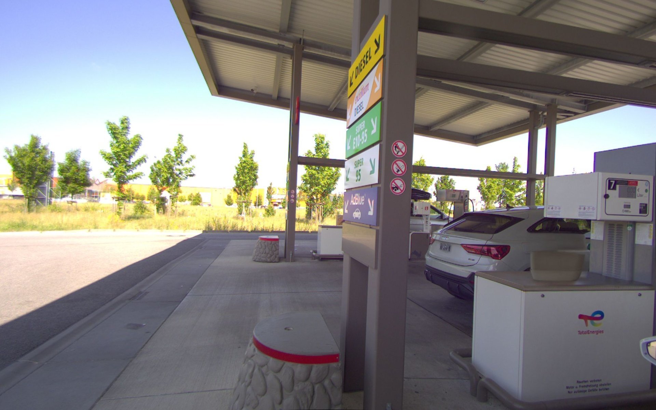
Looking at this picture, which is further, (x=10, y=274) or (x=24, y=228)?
(x=24, y=228)

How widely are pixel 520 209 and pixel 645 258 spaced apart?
71.7 inches

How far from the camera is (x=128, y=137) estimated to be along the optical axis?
21643 mm

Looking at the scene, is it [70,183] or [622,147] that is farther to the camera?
[70,183]

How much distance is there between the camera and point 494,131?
14870 millimetres

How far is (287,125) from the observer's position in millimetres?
9308

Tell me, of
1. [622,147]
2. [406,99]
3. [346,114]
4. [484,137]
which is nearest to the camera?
[406,99]

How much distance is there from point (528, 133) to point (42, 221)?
23156 millimetres

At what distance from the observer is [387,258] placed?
30.9 ft

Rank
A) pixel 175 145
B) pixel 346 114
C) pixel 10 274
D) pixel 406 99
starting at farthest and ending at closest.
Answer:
1. pixel 175 145
2. pixel 10 274
3. pixel 346 114
4. pixel 406 99

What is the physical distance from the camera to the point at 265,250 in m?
8.69

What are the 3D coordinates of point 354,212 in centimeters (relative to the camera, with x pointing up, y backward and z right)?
(-4, -235, 17)

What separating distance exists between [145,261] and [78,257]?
1.83 meters

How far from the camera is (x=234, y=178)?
97.4ft

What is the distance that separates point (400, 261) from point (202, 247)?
617 cm

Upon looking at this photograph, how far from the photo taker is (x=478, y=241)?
4239 millimetres

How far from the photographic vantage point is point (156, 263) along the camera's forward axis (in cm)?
747

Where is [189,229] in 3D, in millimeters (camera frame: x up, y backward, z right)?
(-1086, -17579, -7359)

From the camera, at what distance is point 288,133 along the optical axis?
9495mm

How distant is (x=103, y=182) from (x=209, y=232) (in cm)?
6892

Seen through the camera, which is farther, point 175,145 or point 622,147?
point 175,145

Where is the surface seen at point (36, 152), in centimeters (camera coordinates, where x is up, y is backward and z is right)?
(363, -2305, -2016)

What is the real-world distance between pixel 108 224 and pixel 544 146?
64.1 feet
